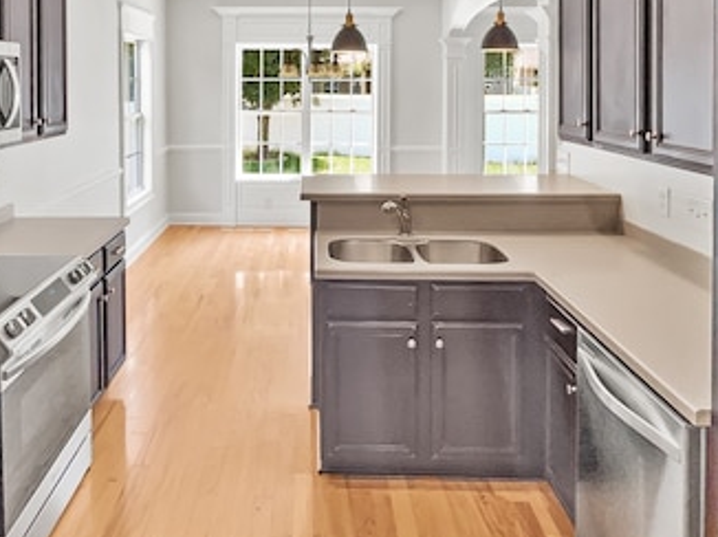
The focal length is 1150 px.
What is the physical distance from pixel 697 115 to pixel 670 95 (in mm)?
250

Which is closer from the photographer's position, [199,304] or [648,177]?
[648,177]

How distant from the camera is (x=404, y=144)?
11.7 m

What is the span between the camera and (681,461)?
246 cm

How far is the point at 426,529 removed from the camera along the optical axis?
12.6 ft

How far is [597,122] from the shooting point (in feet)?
14.6

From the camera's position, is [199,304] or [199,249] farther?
[199,249]

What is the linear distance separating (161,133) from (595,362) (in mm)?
8644

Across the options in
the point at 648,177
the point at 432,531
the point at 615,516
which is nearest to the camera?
the point at 615,516

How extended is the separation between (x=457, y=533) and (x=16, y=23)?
277 centimetres

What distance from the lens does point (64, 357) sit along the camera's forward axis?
12.4ft

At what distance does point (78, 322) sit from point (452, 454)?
144 centimetres

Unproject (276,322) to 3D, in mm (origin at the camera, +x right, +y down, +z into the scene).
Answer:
(-518, 337, 7164)

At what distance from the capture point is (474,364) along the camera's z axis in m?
4.20

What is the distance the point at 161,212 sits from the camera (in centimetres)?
1136

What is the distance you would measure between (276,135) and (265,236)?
1.27 metres

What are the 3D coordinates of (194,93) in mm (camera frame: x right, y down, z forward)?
(-1671, -1781, 11649)

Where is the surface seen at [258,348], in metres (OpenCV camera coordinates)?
(-0.57, 0.45, 6.46)

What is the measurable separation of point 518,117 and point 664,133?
7.73m

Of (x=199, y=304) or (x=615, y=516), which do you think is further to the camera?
(x=199, y=304)

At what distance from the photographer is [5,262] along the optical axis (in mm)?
4136

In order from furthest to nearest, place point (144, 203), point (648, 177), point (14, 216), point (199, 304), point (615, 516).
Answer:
point (144, 203)
point (199, 304)
point (14, 216)
point (648, 177)
point (615, 516)

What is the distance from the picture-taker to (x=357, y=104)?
38.7 feet
